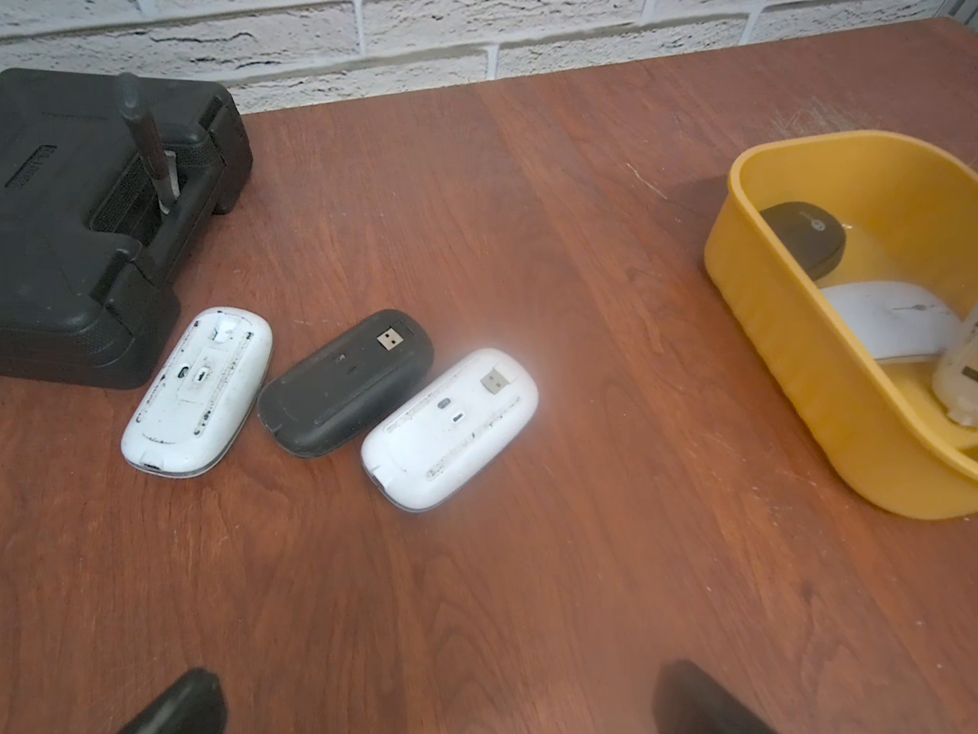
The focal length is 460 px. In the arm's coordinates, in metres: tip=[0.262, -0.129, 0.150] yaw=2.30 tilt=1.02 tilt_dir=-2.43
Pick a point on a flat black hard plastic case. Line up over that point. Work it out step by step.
Flat black hard plastic case: pixel (30, 172)
Going straight down, the gripper lands at: (442, 698)
Offset right in the image ~ -0.265 m
Offset up in the image ~ 0.275 m
Image right, in the arm's axes = (cos(yaw), sin(yaw)) = (cos(2.30), sin(2.30)) = (-0.666, 0.746)
Image up, in the arm's axes = (-sin(yaw), cos(yaw)) = (-0.746, -0.666)
Move = offset right * image right + offset up * image up = -0.265 * (-0.666, 0.746) + 0.275 * (-0.746, -0.666) = (-0.029, -0.381) m
Target = tip + move = (0.262, -0.129) + (-0.029, -0.381) = (0.233, -0.510) m
Length of the move = sqrt((-0.029)**2 + (-0.381)**2) = 0.382 m
Lined up before moving (within 0.02 m)? 0.382 >= 0.02, so no
